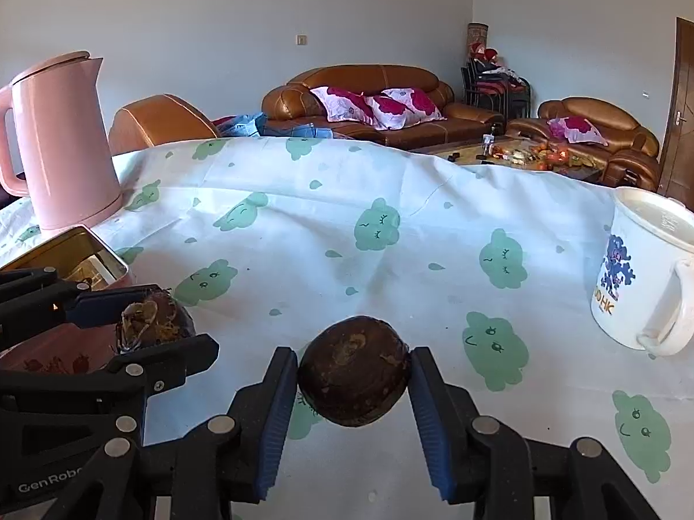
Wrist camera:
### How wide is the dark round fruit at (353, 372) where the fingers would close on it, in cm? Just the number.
3.7

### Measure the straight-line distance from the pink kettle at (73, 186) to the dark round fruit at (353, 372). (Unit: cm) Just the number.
43.8

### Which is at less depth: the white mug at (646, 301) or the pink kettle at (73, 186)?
white mug

